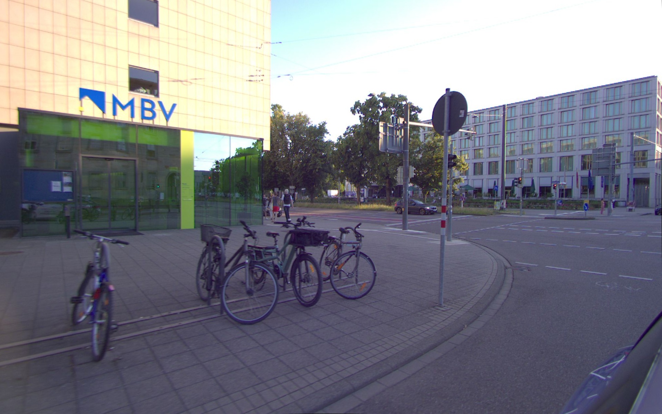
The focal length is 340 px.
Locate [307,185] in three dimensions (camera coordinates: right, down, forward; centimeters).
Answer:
(-372, -317, 6536)

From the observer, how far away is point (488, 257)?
8.76 meters

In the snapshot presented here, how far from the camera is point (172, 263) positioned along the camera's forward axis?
6987 millimetres

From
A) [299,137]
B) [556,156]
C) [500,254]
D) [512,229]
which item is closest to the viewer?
[500,254]

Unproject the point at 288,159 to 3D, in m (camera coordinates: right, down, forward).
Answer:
(-7.58, -8.30, 67.72)

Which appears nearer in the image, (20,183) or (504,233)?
(20,183)

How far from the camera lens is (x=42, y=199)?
417 inches

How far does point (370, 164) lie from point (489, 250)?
42197 millimetres

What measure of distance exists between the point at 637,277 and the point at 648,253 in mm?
4258

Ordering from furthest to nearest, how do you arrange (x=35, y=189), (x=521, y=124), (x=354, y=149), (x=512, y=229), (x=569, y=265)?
(x=521, y=124) → (x=354, y=149) → (x=512, y=229) → (x=35, y=189) → (x=569, y=265)

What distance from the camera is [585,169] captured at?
69.1 meters

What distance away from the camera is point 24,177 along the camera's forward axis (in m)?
10.3

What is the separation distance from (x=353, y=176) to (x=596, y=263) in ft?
156

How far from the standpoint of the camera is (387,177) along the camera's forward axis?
168 ft

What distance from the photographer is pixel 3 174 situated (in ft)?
45.0

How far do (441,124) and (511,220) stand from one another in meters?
20.9

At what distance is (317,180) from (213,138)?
165 ft

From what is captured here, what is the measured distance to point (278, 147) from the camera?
68.2 metres

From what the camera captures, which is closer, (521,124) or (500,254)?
(500,254)

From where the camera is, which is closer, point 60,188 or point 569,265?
point 569,265

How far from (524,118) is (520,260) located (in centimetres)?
8273

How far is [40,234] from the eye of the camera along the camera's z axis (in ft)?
35.8

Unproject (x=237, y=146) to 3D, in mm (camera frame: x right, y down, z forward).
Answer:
(-3928, -2392, 15014)
